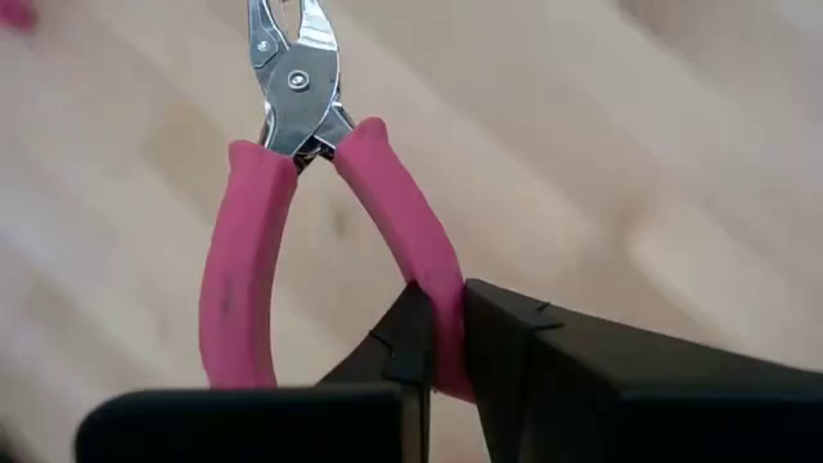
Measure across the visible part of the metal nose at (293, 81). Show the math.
Physical size ≈ 2.0 cm
Opposite edges: (259, 86), (339, 76)
Size in the image = √((339 − 259)² + (86 − 76)²) = 81 px
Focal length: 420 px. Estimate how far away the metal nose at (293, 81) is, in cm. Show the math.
Depth = focal length × physical size ÷ size in the image = 420 × 2.0 ÷ 81 = 10.4 cm
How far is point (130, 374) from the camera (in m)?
0.245
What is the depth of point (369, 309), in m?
0.231
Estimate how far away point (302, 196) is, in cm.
23.6
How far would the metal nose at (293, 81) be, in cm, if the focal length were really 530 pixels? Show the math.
Depth = focal length × physical size ÷ size in the image = 530 × 2.0 ÷ 81 = 13.1 cm
